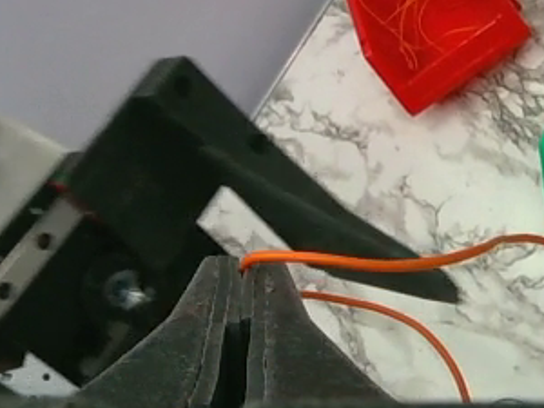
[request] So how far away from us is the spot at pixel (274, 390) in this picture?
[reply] roughly 7.7 cm
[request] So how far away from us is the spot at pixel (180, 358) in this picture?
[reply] roughly 8.9 cm
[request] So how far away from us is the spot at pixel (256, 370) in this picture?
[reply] roughly 8.5 cm
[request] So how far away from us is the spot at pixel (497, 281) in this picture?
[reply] roughly 52.2 cm
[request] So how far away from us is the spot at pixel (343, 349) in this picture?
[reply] roughly 60.2 cm
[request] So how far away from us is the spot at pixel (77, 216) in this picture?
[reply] roughly 23.9 cm
